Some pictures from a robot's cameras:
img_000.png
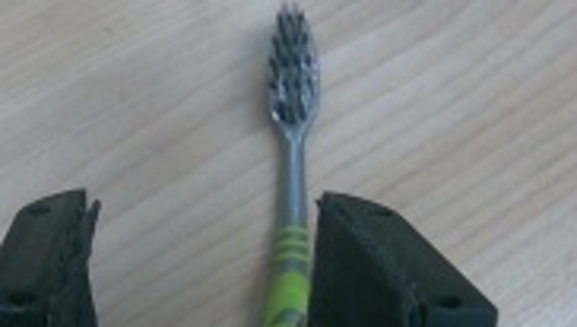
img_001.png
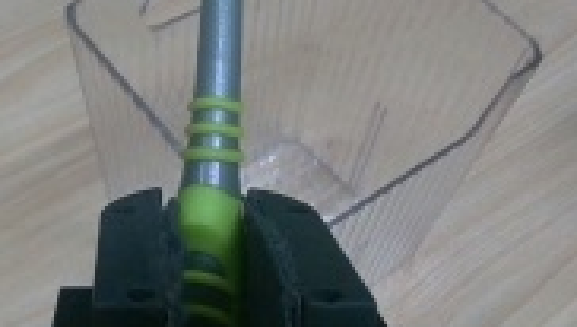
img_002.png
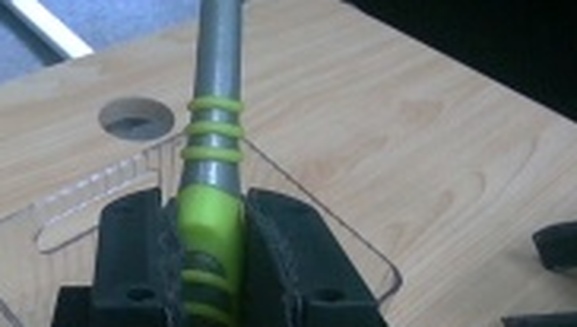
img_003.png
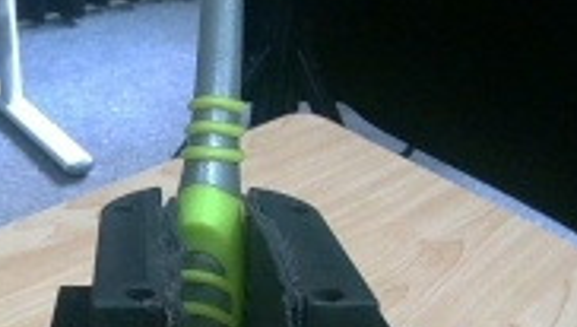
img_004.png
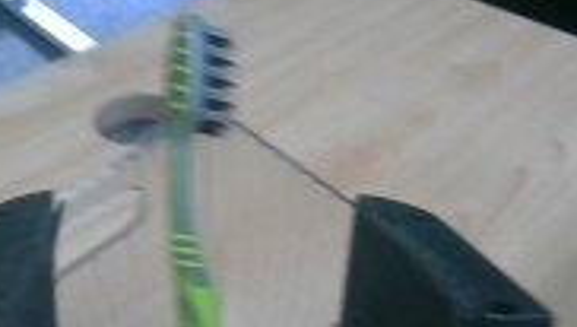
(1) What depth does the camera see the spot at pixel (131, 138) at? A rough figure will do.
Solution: 37 centimetres
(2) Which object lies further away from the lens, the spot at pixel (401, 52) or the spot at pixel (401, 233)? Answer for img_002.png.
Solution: the spot at pixel (401, 52)
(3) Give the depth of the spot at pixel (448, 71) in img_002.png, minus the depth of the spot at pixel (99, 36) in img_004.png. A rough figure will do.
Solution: -106 centimetres
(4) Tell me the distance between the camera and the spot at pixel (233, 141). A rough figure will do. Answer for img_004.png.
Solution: 19 centimetres
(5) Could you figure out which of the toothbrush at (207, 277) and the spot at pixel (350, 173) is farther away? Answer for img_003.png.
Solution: the spot at pixel (350, 173)
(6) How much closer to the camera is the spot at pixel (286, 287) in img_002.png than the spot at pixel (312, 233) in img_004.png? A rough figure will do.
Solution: 10 centimetres
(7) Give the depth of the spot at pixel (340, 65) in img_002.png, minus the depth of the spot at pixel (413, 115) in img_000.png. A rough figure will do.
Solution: 35 centimetres
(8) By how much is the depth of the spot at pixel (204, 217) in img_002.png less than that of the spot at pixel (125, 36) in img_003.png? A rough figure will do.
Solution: 213 centimetres
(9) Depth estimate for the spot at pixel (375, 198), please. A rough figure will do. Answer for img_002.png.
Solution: 43 centimetres
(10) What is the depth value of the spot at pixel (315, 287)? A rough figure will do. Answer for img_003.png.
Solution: 8 centimetres
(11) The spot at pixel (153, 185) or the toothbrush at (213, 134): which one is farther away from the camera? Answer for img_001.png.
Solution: the spot at pixel (153, 185)
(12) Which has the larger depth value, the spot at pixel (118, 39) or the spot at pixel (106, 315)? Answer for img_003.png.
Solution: the spot at pixel (118, 39)
